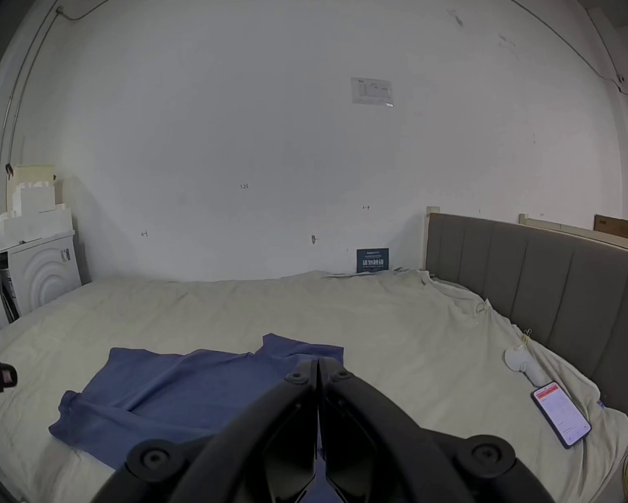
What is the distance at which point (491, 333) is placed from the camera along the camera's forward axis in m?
0.49

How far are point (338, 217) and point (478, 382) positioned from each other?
3.125 ft

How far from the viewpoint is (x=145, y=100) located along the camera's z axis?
3.219 feet

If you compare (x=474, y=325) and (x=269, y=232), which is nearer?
(x=474, y=325)

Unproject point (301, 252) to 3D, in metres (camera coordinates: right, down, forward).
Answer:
(-0.066, 0.005, 1.200)

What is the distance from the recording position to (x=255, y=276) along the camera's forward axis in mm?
1213

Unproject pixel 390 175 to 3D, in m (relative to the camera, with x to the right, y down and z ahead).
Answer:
(0.393, -0.395, 1.137)

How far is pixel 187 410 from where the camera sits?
0.34 m

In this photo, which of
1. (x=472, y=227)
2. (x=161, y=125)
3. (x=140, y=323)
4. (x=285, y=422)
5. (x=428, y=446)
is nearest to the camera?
(x=428, y=446)

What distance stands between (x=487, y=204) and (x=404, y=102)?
0.80 m

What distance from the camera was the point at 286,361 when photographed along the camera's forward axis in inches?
18.04

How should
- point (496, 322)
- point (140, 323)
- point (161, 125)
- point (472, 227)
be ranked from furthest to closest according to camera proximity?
point (161, 125), point (472, 227), point (140, 323), point (496, 322)

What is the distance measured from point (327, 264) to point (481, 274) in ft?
2.44

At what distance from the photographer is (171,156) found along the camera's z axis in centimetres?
106.9

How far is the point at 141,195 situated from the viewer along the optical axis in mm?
1100

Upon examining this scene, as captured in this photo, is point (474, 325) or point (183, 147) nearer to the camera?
point (474, 325)

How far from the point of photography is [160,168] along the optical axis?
107.8 centimetres

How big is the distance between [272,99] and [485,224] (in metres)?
1.12

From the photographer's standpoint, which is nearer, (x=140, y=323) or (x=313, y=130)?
(x=140, y=323)

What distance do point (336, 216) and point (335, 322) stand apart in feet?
2.07

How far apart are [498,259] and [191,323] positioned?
1.00 metres

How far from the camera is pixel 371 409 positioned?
6.2 centimetres

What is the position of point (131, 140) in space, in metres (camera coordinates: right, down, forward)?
(-1.098, -0.672, 1.029)
